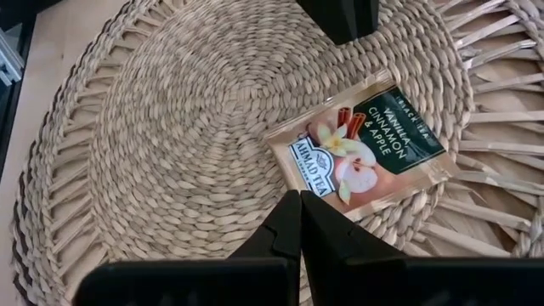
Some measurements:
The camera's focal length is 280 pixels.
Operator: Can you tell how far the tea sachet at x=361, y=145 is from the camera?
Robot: Looks like 13.8 cm.
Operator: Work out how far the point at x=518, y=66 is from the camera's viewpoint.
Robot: Roughly 13.5 cm.
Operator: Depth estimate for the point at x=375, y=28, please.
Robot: Maybe 13.3 cm.
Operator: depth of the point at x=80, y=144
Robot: Looks like 20.3 cm.
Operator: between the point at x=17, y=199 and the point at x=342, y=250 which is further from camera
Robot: The point at x=17, y=199.
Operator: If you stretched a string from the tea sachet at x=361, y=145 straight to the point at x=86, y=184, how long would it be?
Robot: About 17.8 cm.
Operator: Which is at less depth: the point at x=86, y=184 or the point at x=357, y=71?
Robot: The point at x=357, y=71.
